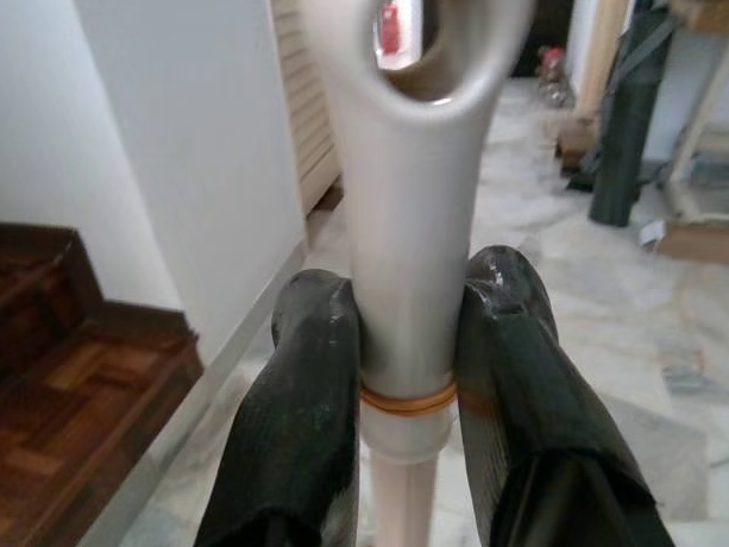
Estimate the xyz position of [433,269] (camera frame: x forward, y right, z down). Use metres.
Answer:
(0.078, 0.011, -0.001)

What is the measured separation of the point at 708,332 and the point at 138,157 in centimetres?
127.3

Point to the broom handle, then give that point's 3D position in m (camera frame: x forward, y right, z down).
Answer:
[413,257], at (0.075, 0.008, -0.002)

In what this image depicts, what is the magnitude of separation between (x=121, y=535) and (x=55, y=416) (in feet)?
0.77

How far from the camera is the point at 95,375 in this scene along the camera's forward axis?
0.90 metres

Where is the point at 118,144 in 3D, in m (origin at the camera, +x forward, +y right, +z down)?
(0.788, -0.399, -0.209)

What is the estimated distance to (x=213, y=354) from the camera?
106.1 centimetres

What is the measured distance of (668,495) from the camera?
83.1 cm

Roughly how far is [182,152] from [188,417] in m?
0.53

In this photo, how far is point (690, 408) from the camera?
958 millimetres

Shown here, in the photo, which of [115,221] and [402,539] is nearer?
[402,539]

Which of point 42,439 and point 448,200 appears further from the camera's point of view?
point 42,439

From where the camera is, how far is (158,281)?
36.30 inches

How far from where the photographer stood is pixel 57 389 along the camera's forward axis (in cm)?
87.5

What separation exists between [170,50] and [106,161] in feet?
0.74

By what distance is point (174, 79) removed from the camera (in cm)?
86.3

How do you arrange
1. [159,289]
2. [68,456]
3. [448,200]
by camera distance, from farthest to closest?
1. [159,289]
2. [68,456]
3. [448,200]

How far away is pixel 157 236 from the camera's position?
868 mm
